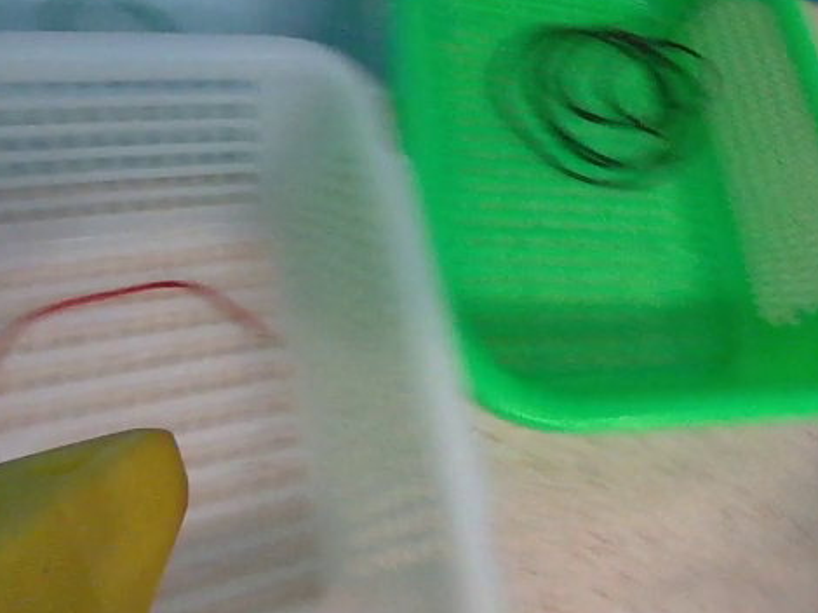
1. Is the white perforated basket seen at (232, 164) to your left, gripper-wise?
yes
2. Is the green basket seen at (723, 289) to your left, gripper-wise?
no
